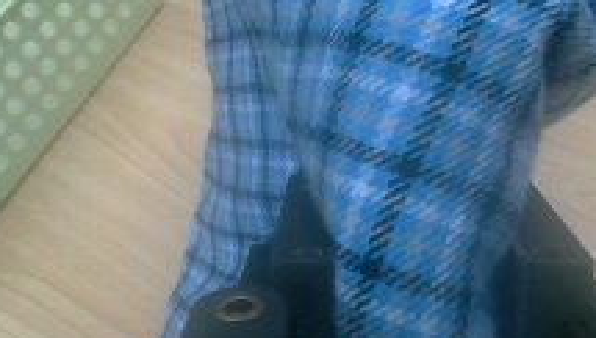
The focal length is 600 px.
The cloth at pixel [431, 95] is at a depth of 2.8 inches.
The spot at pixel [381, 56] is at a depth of 2.9 inches.
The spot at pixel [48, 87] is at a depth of 14.4 inches.
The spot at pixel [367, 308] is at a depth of 2.8 inches.
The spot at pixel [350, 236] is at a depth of 2.9 inches.
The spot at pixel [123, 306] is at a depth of 12.1 inches.
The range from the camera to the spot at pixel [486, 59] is 2.7 inches.
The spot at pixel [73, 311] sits 12.5 inches from the camera.
